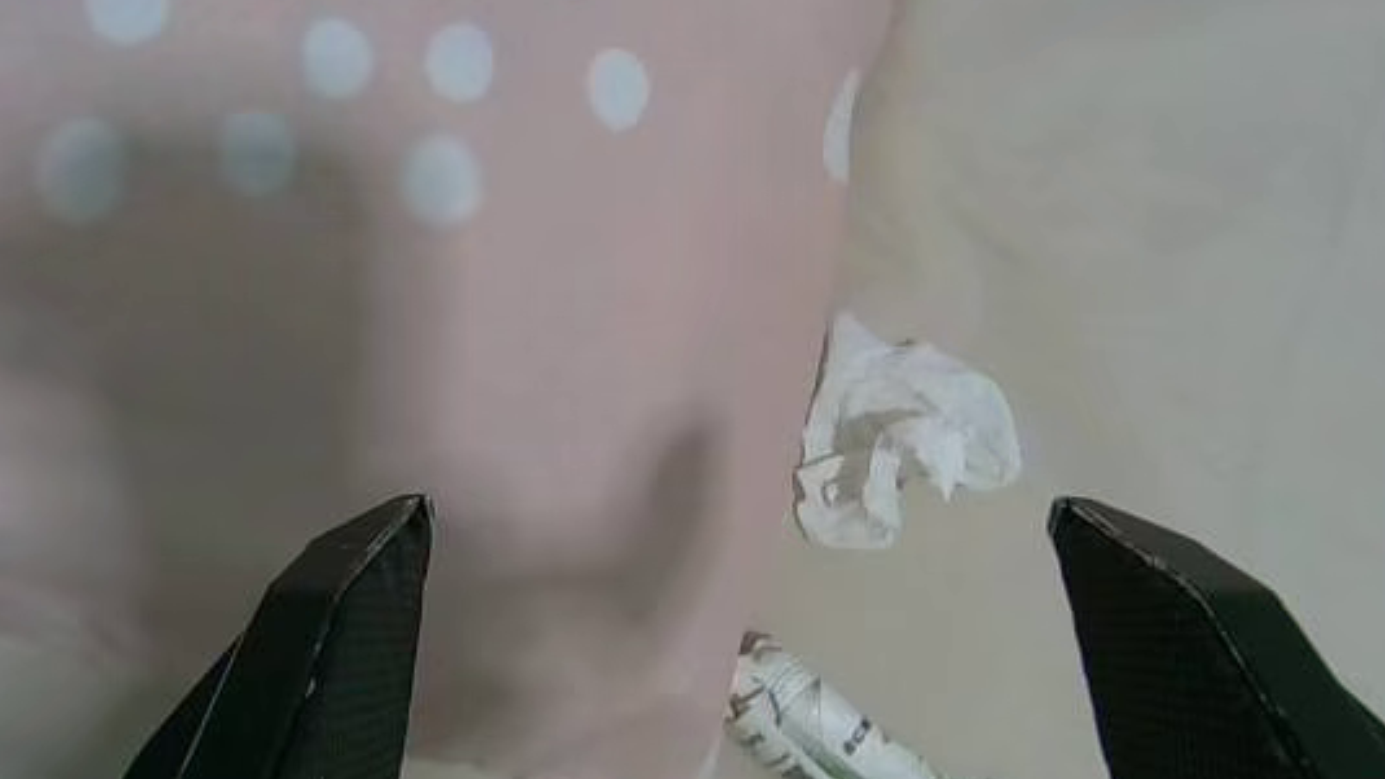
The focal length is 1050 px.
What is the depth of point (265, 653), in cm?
8.0
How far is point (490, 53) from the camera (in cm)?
16.3
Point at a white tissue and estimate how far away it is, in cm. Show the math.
Location: (902, 415)
Edges: (886, 545), (938, 352)
Size in the image = √((938 - 886)² + (545 - 352)²) = 200 px
Real size ≈ 5.7 cm
Depth = focal length × real size / size in the image = 1050 × 5.7 / 200 = 29.9 cm
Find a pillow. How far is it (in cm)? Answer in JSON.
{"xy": [322, 151], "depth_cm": 14.8}
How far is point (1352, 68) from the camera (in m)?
0.375
